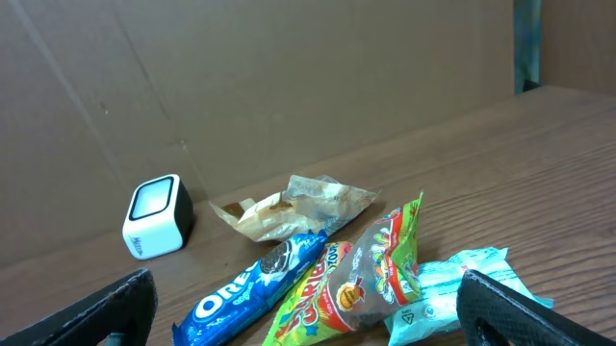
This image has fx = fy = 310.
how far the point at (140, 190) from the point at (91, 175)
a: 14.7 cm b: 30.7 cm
a
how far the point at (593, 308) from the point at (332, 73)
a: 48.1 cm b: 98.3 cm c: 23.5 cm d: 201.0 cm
a
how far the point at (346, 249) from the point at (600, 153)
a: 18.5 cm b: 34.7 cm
b
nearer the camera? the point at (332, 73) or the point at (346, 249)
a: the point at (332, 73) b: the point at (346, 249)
b
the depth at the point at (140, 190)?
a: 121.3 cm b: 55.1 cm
b
